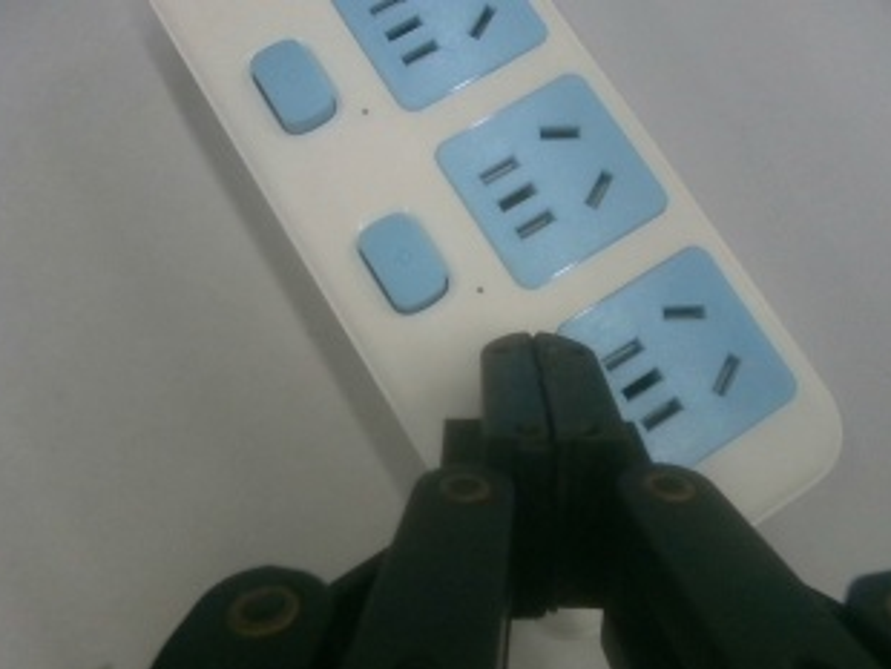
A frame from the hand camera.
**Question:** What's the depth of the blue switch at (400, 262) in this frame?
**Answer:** 0.114 meters

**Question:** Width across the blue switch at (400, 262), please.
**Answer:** 0.013 meters

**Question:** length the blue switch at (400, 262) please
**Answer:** 0.019 meters

